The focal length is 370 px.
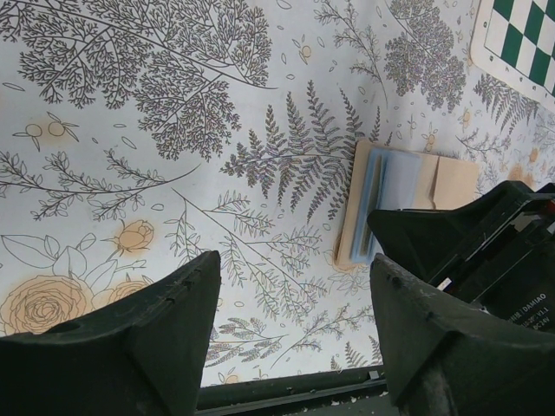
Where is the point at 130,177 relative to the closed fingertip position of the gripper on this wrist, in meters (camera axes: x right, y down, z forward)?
(-0.086, -0.037, 0.057)

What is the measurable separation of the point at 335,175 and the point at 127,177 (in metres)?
0.150

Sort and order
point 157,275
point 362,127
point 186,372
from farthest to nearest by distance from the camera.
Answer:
point 362,127
point 157,275
point 186,372

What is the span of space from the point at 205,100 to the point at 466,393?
7.85 inches

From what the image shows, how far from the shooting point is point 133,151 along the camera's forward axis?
0.672 feet

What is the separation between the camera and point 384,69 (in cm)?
29.3

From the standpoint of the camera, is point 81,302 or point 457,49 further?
point 457,49

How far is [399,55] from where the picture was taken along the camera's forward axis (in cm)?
29.9

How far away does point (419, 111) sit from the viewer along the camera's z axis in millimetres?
328

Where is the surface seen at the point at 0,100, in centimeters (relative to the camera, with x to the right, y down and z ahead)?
(-12.2, -4.7, 17.0)

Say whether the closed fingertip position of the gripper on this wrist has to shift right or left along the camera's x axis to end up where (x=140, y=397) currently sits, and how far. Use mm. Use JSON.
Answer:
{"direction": "left", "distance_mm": 34}

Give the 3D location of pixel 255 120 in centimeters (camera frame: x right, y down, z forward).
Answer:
(-1.4, -5.6, 24.0)

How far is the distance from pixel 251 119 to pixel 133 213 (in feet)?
0.299

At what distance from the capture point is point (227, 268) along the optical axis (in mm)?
252

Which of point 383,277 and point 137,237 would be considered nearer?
point 383,277

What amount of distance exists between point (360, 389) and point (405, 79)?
0.983ft

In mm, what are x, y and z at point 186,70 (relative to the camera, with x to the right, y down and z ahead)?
(-51, -76, 211)

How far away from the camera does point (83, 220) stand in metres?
0.198

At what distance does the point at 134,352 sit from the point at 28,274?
0.152 metres

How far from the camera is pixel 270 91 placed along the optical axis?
0.793ft

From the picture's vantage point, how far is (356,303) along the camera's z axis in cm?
33.4

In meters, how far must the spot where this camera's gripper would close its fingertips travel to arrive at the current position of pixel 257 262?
0.118

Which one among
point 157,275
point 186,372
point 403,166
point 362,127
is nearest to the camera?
point 186,372

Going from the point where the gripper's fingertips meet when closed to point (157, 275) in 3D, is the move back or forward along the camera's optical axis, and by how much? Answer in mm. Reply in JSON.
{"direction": "forward", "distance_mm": 77}

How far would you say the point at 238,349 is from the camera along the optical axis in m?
0.271

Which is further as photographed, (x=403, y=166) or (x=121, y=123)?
(x=403, y=166)

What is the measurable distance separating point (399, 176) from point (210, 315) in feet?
0.803
